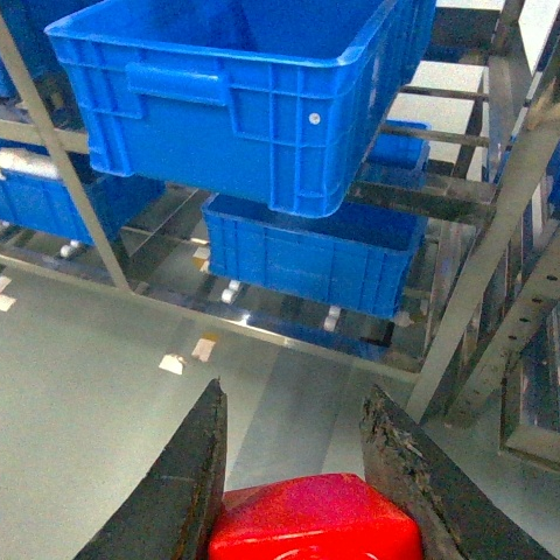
viewer distance to the dark blue ribbed crate at pixel 345,259:
88.0 cm
viewer distance to the handle:
44.6 cm
viewer distance to the blue box at pixel 252,99:
43.3 cm
viewer distance to the red block:
7.3 cm
